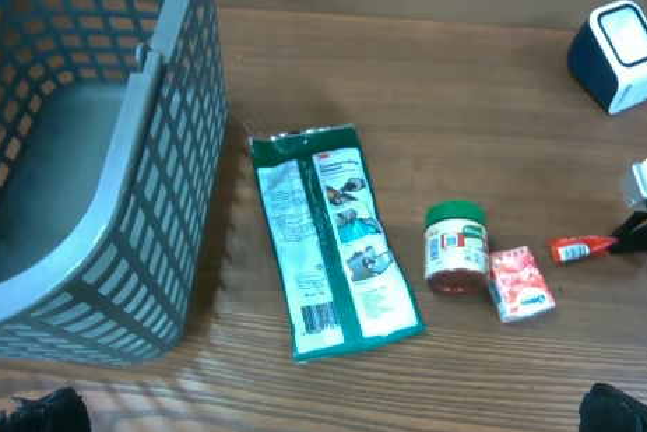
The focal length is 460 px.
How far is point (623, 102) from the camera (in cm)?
62.1
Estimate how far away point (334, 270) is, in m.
0.50
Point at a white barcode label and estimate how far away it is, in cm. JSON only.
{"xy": [572, 252], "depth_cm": 51.9}
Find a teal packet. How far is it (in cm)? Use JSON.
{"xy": [348, 292], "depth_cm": 48.6}
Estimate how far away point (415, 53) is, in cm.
67.9
